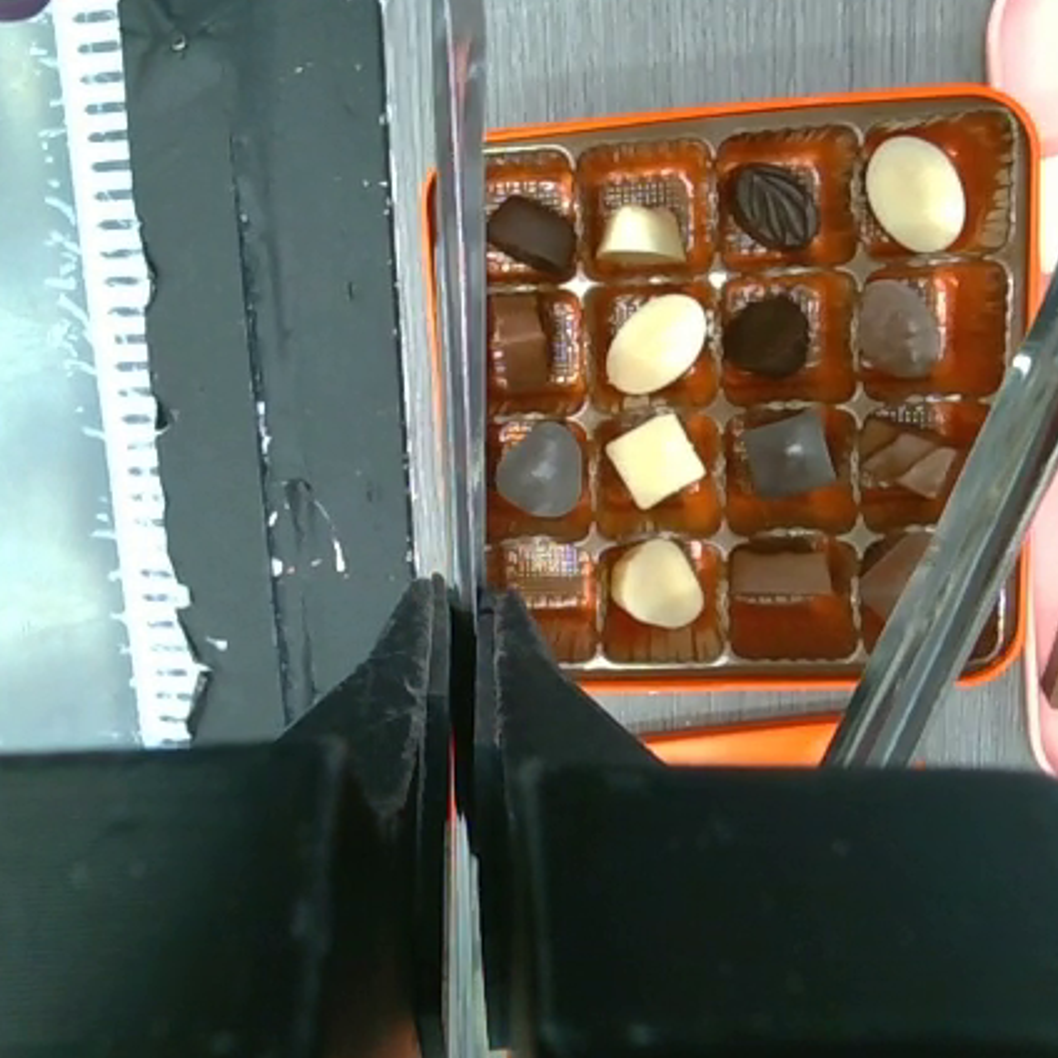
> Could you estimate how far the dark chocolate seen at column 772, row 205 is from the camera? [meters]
about 0.326 meters
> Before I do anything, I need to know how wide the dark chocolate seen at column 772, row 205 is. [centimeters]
about 2.9 centimeters
